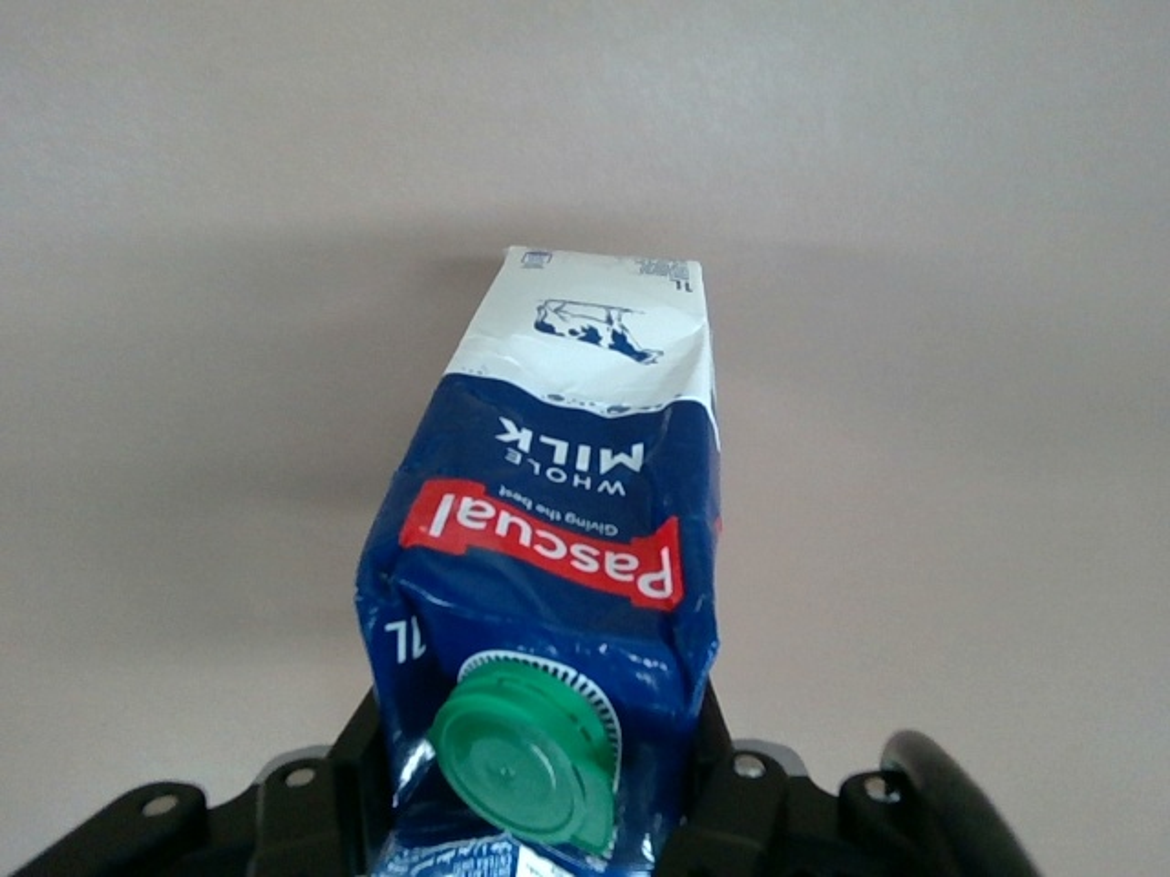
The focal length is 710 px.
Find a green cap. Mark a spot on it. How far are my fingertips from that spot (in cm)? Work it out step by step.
Where the fingertips would meet: at (543, 698), depth: about 16.4 cm
Green cap: at (529, 753), depth: about 10.5 cm
Ahead = object depth - fingertip depth = 10.5 - 16.4 = -5.9 cm
Right of the fingertips: about 0.2 cm
Down from the fingertips: about -1.3 cm
Straight-line distance = sqrt(ahead^2 + right^2 + down^2) = sqrt((-5.9)^2 + 0.2^2 + (-1.3)^2) = 6.0 cm
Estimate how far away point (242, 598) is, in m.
0.48
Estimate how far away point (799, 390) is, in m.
0.42
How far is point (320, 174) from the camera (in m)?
0.38
